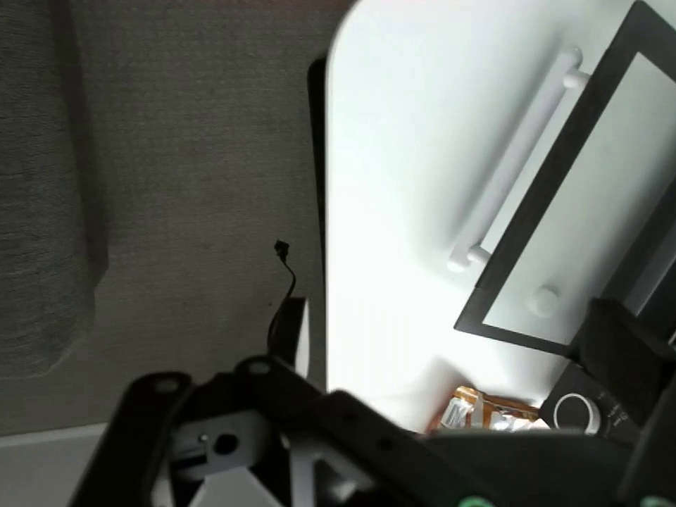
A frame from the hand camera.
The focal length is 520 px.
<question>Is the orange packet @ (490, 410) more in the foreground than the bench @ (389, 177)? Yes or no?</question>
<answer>no</answer>
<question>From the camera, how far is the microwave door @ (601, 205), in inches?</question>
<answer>18.2</answer>
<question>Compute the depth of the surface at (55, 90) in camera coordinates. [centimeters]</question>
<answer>70.5</answer>
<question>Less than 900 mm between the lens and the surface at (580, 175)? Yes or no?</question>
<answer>yes</answer>
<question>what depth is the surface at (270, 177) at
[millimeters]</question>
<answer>1189</answer>
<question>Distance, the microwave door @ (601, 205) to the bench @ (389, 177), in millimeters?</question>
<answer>197</answer>
